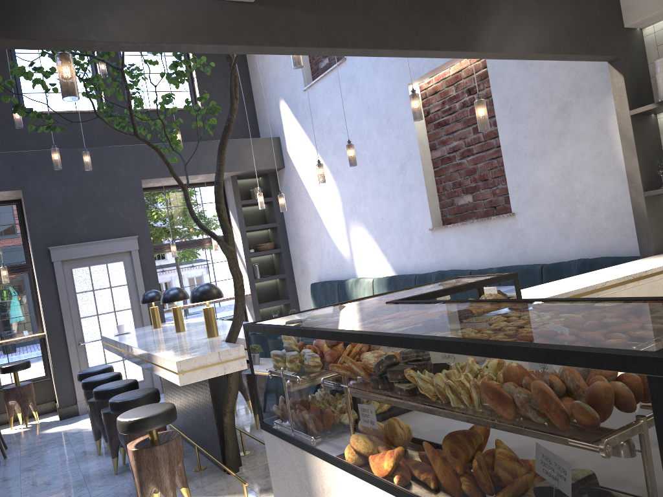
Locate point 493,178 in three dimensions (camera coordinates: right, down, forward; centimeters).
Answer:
(157, -73, 557)

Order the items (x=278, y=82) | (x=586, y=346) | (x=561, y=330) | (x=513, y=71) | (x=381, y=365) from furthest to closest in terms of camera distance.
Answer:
(x=278, y=82) > (x=513, y=71) > (x=381, y=365) > (x=561, y=330) > (x=586, y=346)

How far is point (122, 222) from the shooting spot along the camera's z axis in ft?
26.0

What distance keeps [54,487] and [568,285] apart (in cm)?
433

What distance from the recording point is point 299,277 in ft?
30.6

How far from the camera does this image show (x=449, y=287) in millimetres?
2475

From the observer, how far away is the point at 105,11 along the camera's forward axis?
88.9 inches

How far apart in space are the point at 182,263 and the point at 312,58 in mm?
3699

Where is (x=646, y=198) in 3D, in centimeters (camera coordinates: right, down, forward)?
(211, -37, 384)

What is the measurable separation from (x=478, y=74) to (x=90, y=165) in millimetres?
4469

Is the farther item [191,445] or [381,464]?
[191,445]

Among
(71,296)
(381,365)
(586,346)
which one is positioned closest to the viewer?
(586,346)

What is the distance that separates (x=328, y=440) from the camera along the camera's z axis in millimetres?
1884

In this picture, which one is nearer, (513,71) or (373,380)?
(373,380)

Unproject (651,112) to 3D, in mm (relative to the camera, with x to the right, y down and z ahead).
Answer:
(2143, -951, 3851)

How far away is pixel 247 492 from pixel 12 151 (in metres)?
5.70

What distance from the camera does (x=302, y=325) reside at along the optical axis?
2.07 meters

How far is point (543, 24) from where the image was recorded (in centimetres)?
349

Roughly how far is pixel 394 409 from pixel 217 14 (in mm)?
1863

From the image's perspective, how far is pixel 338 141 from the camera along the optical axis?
7663 millimetres

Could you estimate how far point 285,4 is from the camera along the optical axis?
8.69 ft

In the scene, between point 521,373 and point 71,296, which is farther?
point 71,296

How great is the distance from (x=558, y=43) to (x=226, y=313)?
6.93 meters
